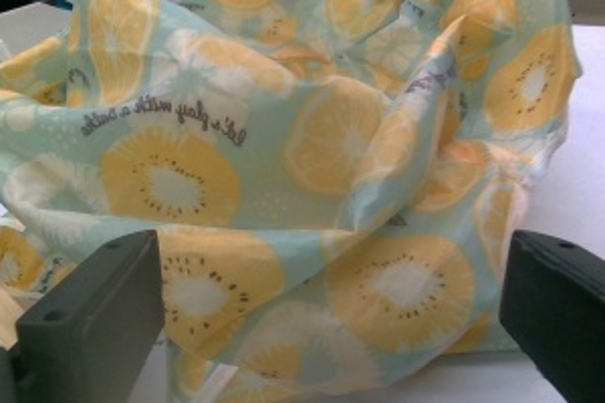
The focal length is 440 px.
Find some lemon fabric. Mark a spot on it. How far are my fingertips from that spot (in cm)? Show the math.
Where the fingertips would meet: at (326, 250), depth: about 11.2 cm
Lemon fabric: at (315, 127), depth: about 13.7 cm
Ahead = object depth - fingertip depth = 13.7 - 11.2 = 2.5 cm
Right of the fingertips: about -0.1 cm
Down from the fingertips: about -3.7 cm
Straight-line distance = sqrt(ahead^2 + right^2 + down^2) = sqrt(2.5^2 + (-0.1)^2 + (-3.7)^2) = 4.5 cm
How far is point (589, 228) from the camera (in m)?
0.22
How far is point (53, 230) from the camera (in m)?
0.11
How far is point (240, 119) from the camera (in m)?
0.13
